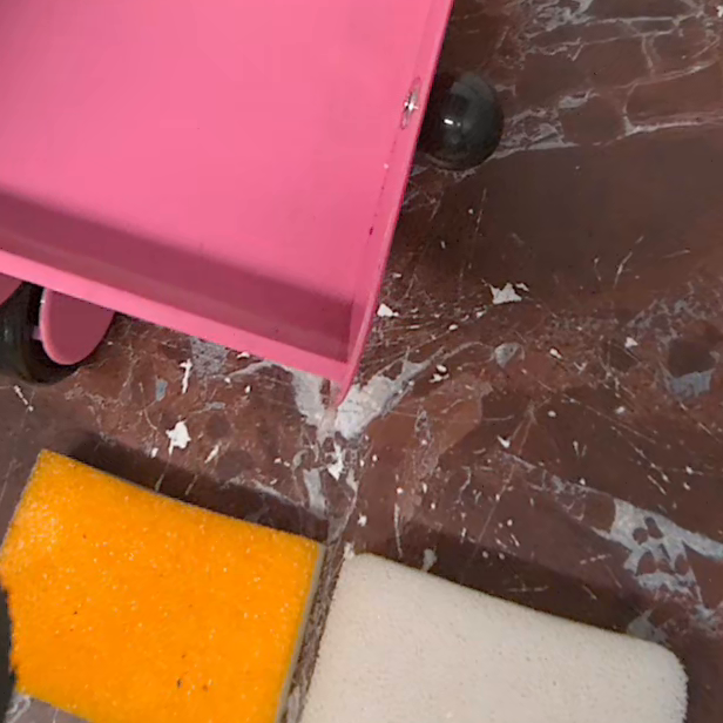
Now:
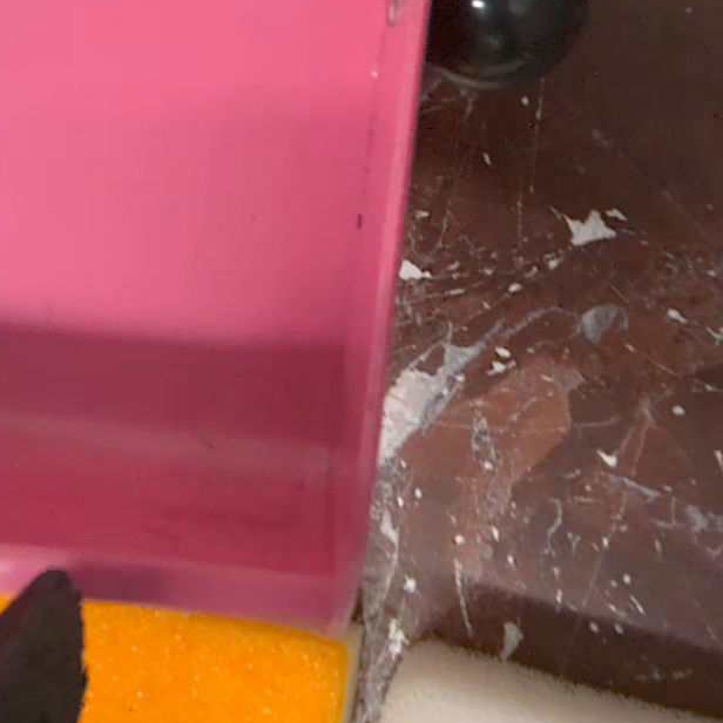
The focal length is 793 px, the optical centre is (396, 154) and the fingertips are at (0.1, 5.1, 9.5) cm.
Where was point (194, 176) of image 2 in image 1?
[287, 187]
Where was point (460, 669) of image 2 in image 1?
[393, 572]
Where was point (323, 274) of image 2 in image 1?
[348, 257]
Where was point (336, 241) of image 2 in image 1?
[357, 241]
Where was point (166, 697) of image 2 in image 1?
[187, 568]
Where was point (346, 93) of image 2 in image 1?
[371, 166]
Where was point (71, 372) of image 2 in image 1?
[209, 276]
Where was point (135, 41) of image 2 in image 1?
[264, 115]
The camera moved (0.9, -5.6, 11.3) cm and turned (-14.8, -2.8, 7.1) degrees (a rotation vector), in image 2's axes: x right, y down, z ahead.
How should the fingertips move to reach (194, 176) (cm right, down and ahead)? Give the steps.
Same point in image 1: (287, 187)
Lens distortion: small
Without the rotation = (287, 187) rotated by (14.8, 2.8, -7.1) degrees = (317, -9)
Parallax in y = -9 − 176 = -185 px
Pixels from centre = -9 − 154 = -163 px
Depth = (focal length × move down − pixels from centre × move ahead) / parallax = (793 × (-5.6) − (-163) × 11.3) / (-185) = (-4440.8 − (-1841.9)) / (-185) = -2598.9 / (-185) = 14.0 cm
Right of the camera = (x − centre x) × depth / focal length = (194 − 396) × 14.0 / 793 = -3.6 cm
Down from the camera = (y − centre y) × depth / focal length = (176 − 154) × 14.0 / 793 = 0.4 cm
Offset = (right, down, depth) − fingertips = (-3.6, 0.4, 14.0) − (0.1, 5.1, 9.5) = (-3.7, -4.7, 4.5) cm
If I closed now, would that point be between the fingertips? no
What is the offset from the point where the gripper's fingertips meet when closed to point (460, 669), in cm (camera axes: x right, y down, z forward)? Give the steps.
Same point in image 1: (393, 572)
Lens distortion: small
Without the rotation = (393, 572) rotated by (14.8, 2.8, -7.1) degrees = (465, 333)
Parallax in y = 333 − 669 = -336 px
Pixels from centre = 333 − 154 = 179 px
Depth = (focal length × move down − pixels from centre × move ahead) / parallax = (793 × (-5.6) − 179 × 11.3) / (-336) = (-4440.8 − 2022.7) / (-336) = -6463.5 / (-336) = 19.2 cm
Right of the camera ≈ 1.6 cm
Down from the camera ≈ 11.6 cm
Offset = (right, down, depth) − fingertips = (1.6, 11.6, 19.2) − (0.1, 5.1, 9.5) = (1.5, 6.5, 9.7) cm
If I closed now, would that point be between the fingertips? no
